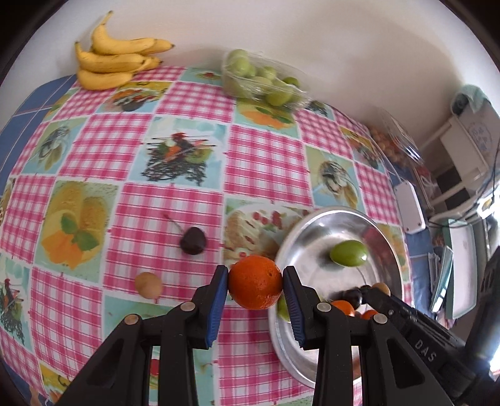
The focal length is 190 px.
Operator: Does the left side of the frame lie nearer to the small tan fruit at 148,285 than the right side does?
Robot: yes
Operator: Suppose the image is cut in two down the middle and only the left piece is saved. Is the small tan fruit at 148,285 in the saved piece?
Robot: yes
